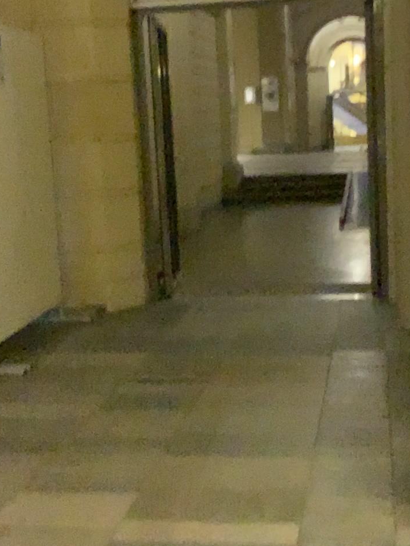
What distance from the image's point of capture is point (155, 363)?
5.01 meters

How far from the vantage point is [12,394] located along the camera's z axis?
4616mm

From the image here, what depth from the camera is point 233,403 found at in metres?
4.32

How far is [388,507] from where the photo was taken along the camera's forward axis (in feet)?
10.2

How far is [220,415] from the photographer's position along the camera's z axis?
13.6ft
